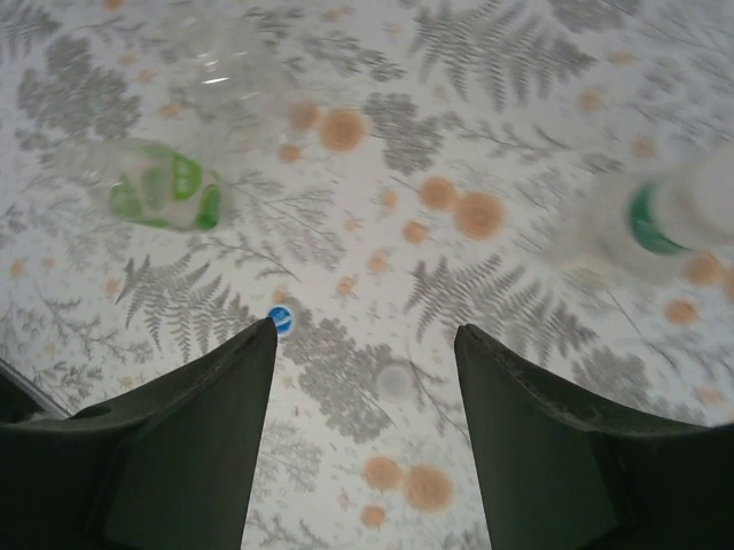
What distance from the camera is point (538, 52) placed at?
15.15 inches

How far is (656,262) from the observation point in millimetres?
358

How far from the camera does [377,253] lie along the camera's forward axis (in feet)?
1.319

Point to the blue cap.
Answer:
(278,320)

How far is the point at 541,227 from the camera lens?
1.238ft

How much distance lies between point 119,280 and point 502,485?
45.1 centimetres

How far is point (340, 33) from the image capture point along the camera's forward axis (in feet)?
1.377

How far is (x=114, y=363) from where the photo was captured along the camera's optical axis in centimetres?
44.6

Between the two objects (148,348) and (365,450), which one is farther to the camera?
(148,348)

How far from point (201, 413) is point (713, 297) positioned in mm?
402

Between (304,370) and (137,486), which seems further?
(304,370)

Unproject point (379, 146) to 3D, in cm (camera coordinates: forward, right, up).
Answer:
(40.7, 0.9, 11.5)

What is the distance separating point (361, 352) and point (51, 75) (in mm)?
444

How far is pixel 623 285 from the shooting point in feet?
1.192

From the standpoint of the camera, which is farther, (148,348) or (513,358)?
(148,348)

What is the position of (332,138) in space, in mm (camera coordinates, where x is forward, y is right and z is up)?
(416, -34, 125)

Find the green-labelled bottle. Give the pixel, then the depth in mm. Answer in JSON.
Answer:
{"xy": [161, 188], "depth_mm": 327}

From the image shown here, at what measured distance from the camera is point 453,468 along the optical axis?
0.381 m

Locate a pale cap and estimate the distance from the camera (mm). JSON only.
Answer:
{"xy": [396, 380], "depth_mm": 393}

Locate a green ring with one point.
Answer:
[645,222]

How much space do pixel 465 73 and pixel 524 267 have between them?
17.8cm
